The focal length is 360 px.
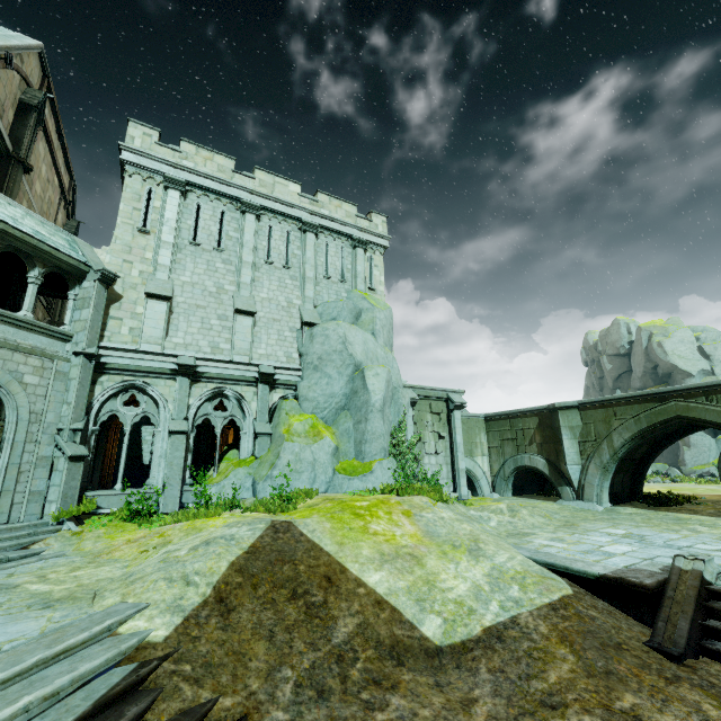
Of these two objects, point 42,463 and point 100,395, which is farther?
point 100,395

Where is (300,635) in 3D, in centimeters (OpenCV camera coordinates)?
(-99, 454, 595)

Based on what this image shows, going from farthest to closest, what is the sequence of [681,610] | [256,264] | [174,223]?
[256,264] > [174,223] > [681,610]

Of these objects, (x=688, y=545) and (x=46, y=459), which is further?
(x=46, y=459)

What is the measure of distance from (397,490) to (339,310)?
939cm

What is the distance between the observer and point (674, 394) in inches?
575

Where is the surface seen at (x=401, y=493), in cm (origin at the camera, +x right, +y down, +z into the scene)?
(139, 452, 1220)

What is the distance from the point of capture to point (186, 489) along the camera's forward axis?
13617mm

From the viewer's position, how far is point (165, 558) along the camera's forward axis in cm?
776

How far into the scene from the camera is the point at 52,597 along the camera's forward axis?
6.54 m

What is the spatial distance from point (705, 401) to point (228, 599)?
17381 mm

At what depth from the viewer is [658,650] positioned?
19.5 feet

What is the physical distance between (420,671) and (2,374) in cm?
1320

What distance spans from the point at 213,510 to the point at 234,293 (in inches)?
370

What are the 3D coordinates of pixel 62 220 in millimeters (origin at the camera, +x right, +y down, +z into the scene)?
(-19424, -9143, 23500)

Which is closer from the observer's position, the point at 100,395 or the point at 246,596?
the point at 246,596

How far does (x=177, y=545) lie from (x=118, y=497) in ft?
17.9

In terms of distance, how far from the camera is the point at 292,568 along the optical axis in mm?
7516

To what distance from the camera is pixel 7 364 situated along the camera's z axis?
10695mm

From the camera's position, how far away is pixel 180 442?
44.2 feet

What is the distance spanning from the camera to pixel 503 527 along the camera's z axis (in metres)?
12.2

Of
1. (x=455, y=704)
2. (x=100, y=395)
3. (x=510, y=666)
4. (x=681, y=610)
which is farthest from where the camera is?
(x=100, y=395)

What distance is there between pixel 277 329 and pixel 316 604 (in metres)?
12.4
